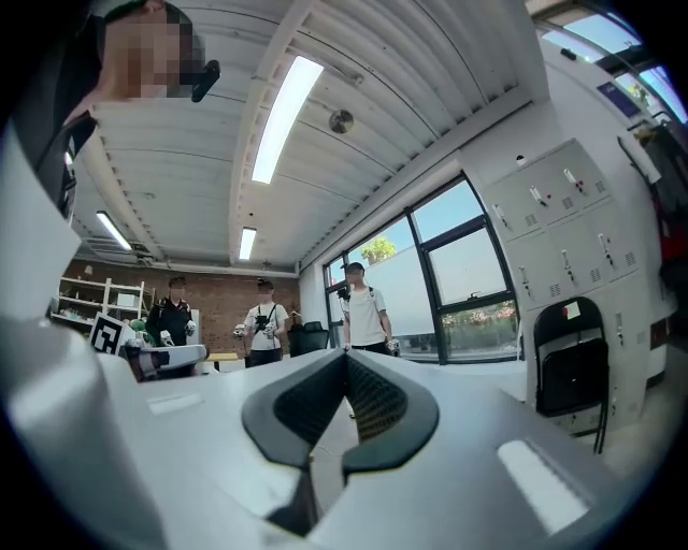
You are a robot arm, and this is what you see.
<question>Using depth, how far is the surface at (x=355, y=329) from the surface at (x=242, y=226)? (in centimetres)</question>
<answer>260.0 cm</answer>
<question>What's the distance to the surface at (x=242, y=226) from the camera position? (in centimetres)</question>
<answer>257.4 cm</answer>
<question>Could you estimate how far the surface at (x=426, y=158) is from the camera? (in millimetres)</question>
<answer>1628 mm</answer>
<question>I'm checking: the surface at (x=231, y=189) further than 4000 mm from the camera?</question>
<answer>no</answer>
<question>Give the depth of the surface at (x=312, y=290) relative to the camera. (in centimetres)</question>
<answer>403.8 cm</answer>
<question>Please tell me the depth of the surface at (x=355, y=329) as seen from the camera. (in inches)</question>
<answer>64.4 in</answer>
